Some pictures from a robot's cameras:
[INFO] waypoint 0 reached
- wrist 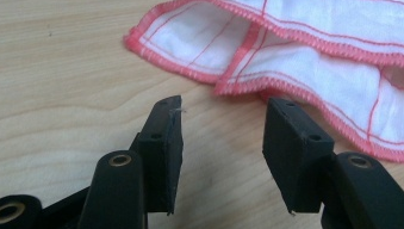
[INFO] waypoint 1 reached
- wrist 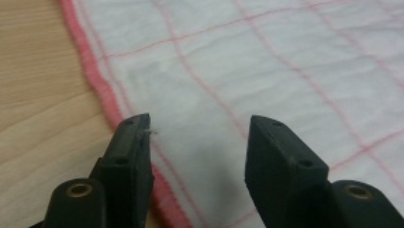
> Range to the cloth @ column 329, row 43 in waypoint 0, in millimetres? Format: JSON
{"answer_mm": 140}
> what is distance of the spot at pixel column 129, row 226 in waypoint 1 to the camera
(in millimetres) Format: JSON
{"answer_mm": 72}
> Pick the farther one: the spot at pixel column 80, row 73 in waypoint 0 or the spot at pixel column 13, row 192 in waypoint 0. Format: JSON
{"answer": "spot at pixel column 80, row 73 in waypoint 0"}
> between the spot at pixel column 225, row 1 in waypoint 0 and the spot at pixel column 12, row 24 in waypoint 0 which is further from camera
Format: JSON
{"answer": "spot at pixel column 12, row 24 in waypoint 0"}
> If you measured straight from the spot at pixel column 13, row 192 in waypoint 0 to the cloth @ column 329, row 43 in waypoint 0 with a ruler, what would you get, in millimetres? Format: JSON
{"answer_mm": 173}
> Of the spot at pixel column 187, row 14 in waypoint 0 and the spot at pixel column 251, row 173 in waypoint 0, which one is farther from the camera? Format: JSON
{"answer": "spot at pixel column 187, row 14 in waypoint 0"}
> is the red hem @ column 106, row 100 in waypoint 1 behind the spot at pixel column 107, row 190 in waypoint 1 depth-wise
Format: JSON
{"answer": true}
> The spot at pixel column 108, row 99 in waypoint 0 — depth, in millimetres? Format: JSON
{"answer_mm": 146}
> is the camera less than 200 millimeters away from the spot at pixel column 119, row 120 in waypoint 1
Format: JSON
{"answer": true}
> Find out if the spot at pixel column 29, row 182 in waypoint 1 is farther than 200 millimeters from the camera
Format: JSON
{"answer": false}
